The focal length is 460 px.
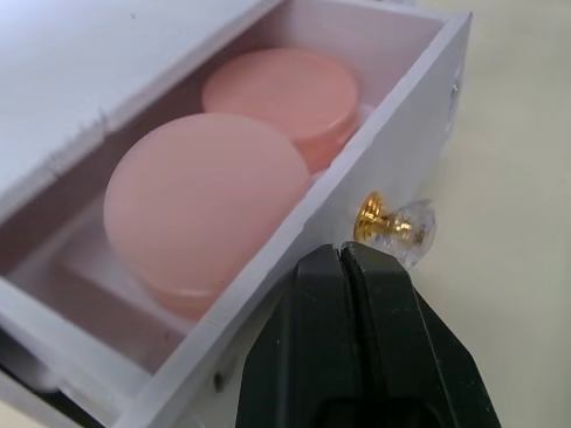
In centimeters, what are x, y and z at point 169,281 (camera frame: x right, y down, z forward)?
(-2.4, 1.4, 9.5)

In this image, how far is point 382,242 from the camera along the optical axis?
0.347 ft

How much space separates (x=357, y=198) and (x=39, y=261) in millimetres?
96

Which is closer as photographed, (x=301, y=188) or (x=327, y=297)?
(x=327, y=297)

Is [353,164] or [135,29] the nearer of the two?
[353,164]

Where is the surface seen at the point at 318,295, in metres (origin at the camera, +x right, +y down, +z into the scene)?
(0.005, 0.012, 0.071)

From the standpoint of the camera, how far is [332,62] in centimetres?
16.2

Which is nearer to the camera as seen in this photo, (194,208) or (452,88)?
(194,208)

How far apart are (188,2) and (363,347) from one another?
129 mm

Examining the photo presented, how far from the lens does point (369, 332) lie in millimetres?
65

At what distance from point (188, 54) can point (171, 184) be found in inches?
1.52

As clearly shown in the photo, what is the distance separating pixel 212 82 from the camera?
0.158m

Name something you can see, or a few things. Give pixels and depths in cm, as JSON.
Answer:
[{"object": "small gold knob", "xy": [376, 220], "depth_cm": 10.5}]

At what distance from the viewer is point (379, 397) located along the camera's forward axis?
2.24 inches

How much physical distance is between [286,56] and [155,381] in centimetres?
12.9

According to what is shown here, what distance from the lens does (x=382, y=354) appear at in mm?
60

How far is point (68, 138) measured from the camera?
0.344 ft

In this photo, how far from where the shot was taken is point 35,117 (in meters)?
0.112
